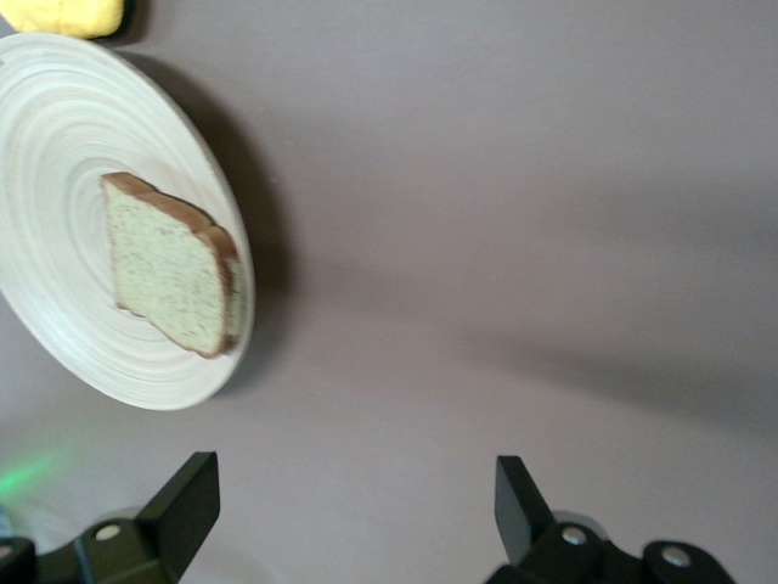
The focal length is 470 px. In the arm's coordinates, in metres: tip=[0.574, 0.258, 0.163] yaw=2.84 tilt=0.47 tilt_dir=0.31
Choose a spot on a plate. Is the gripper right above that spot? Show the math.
Plate: at (85, 116)
Going straight down, the gripper lands at: (469, 299)
Error right in the image ~ -0.282 m
Error up in the image ~ 0.113 m
Image right, in the arm's axes = (cos(yaw), sin(yaw)) = (cos(2.84), sin(2.84)) = (-0.955, 0.297)
Image up, in the arm's axes = (-sin(yaw), cos(yaw)) = (-0.297, -0.955)
Move = error right * image right + error up * image up = -0.282 * (-0.955, 0.297) + 0.113 * (-0.297, -0.955) = (0.236, -0.192) m
New position = tip + move = (0.574, 0.258) + (0.236, -0.192) = (0.810, 0.066) m
Distance to move = sqrt(0.236**2 + (-0.192)**2) = 0.304 m
Lined up (within 0.02 m)? 0.304 >= 0.02, so no
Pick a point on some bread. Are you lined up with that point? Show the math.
Bread: at (176, 274)
Going straight down, the gripper lands at: (469, 299)
Error right in the image ~ -0.198 m
Error up in the image ~ 0.008 m
Image right, in the arm's axes = (cos(yaw), sin(yaw)) = (cos(2.84), sin(2.84)) = (-0.955, 0.297)
Image up, in the arm's axes = (-sin(yaw), cos(yaw)) = (-0.297, -0.955)
Move = error right * image right + error up * image up = -0.198 * (-0.955, 0.297) + 0.008 * (-0.297, -0.955) = (0.187, -0.066) m
New position = tip + move = (0.574, 0.258) + (0.187, -0.066) = (0.761, 0.192) m
Distance to move = sqrt(0.187**2 + (-0.066)**2) = 0.198 m
Lined up (within 0.02 m)? 0.198 >= 0.02, so no
